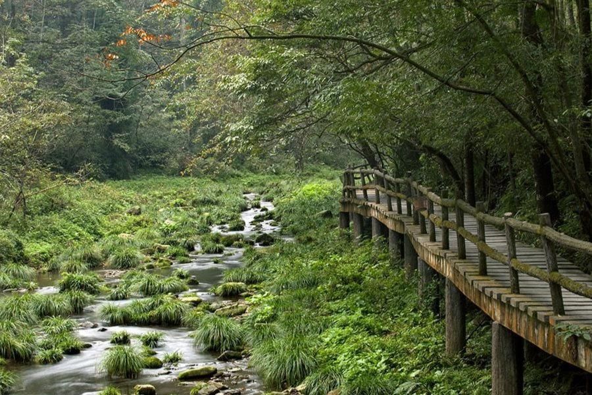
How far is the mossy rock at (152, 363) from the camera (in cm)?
1077.3
